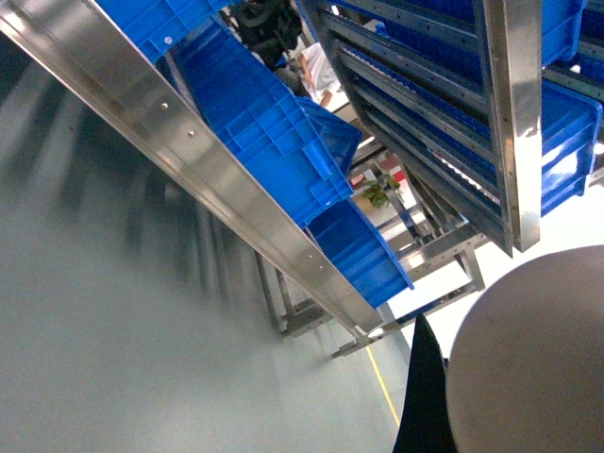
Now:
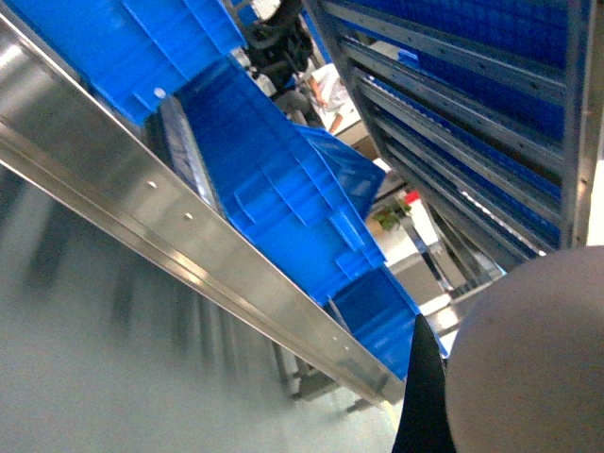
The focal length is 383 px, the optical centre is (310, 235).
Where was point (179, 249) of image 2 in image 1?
[185, 162]
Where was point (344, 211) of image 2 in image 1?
[314, 144]
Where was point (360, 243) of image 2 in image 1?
[329, 174]
